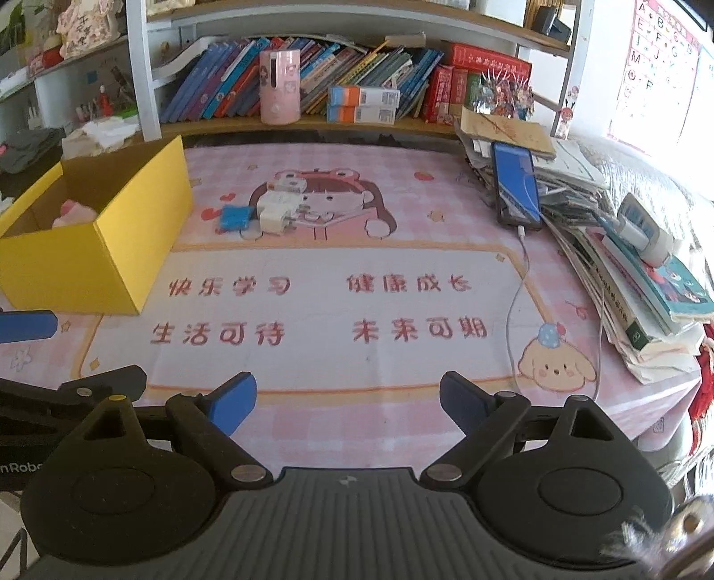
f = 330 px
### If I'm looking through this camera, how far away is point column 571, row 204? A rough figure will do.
48 centimeters

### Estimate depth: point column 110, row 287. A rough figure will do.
27 centimeters

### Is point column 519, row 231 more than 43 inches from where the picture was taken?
no

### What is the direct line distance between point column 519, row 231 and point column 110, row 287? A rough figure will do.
53 centimeters

